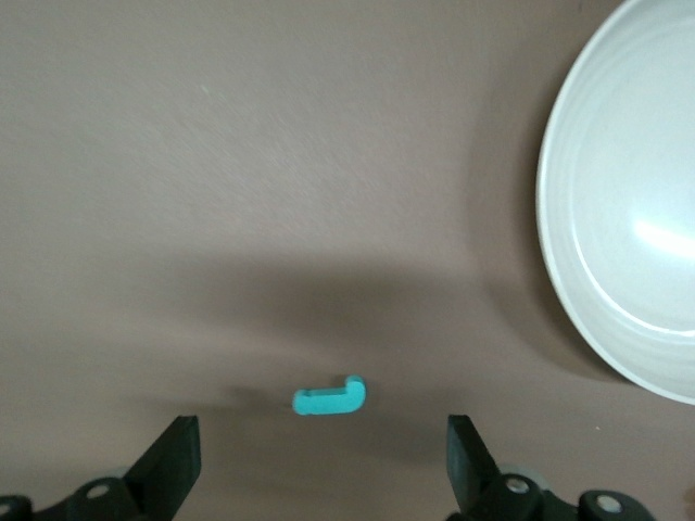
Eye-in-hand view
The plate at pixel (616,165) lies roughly 17.9 cm from the fingertips.
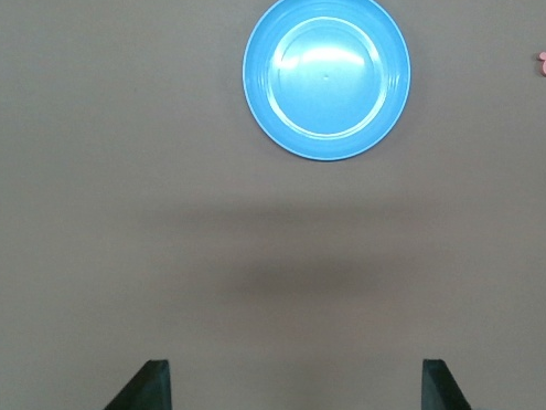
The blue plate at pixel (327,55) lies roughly 42.6 cm from the fingertips.
